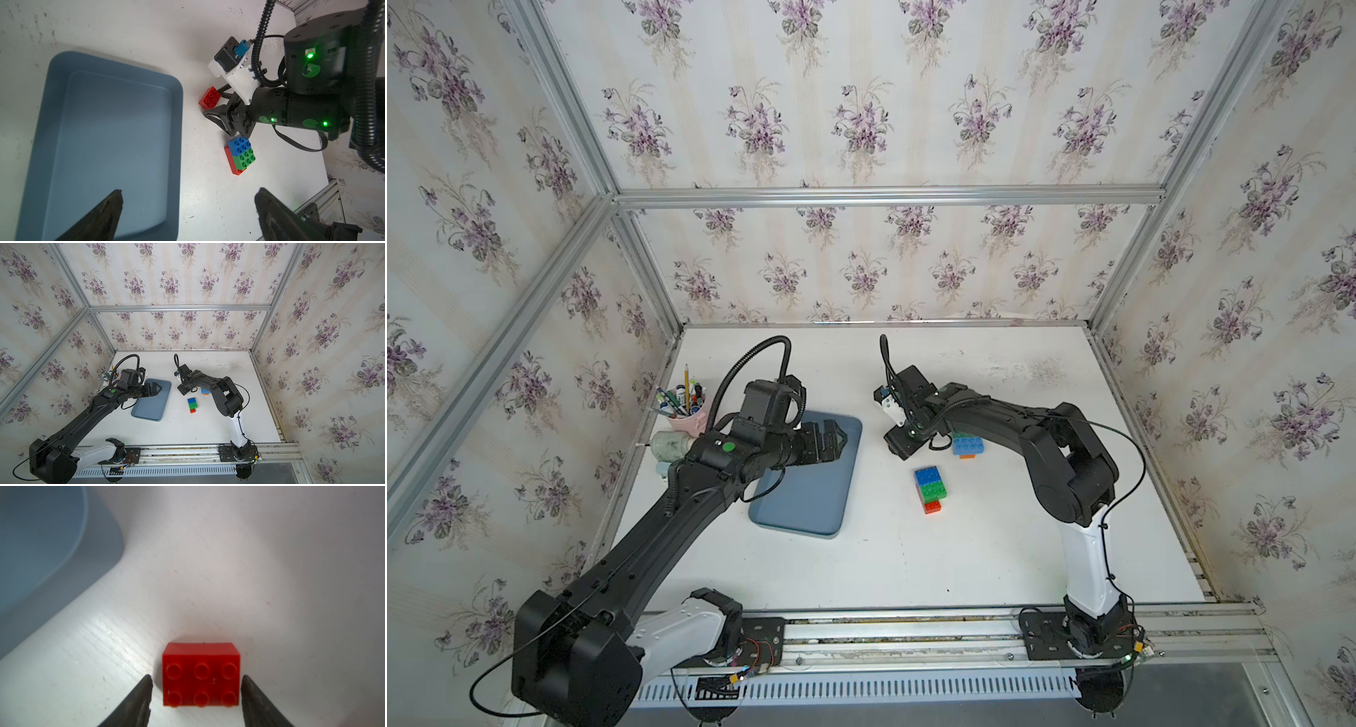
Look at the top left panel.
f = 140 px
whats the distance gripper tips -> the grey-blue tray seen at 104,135 18.9 cm.
